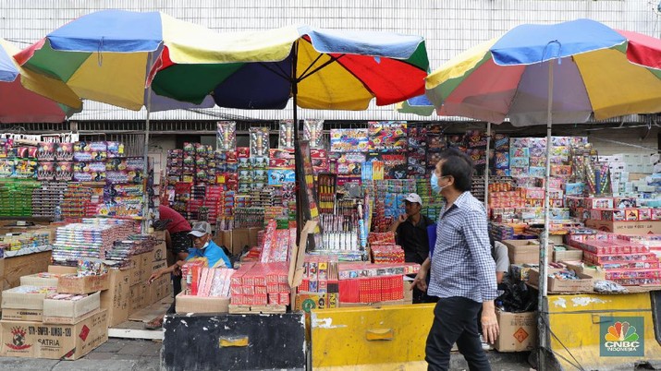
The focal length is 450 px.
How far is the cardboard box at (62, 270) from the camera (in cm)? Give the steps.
Opposite edges: (47, 269), (77, 270)
Actual span ~ 34.3 cm
Span in the image = sqrt((77 - 47)**2 + (270 - 269)**2) = 30 px
Depth = focal length * actual span / span in the image = 450 * 34.3 / 30 = 514.5 cm
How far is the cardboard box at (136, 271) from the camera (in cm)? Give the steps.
Opposite edges: (138, 254), (135, 284)
Actual span ~ 36.1 cm
Span in the image = sqrt((138 - 135)**2 + (284 - 254)**2) = 30 px
Depth = focal length * actual span / span in the image = 450 * 36.1 / 30 = 541.5 cm
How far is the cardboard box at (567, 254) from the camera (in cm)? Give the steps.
Opposite edges: (552, 253), (582, 253)
Actual span ~ 33.9 cm
Span in the image = 582 - 552 = 30 px
Depth = focal length * actual span / span in the image = 450 * 33.9 / 30 = 508.5 cm
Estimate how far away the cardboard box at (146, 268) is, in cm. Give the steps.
Opposite edges: (147, 252), (144, 281)
Actual span ~ 37.7 cm
Span in the image = sqrt((147 - 144)**2 + (281 - 252)**2) = 29 px
Depth = focal length * actual span / span in the image = 450 * 37.7 / 29 = 585.0 cm
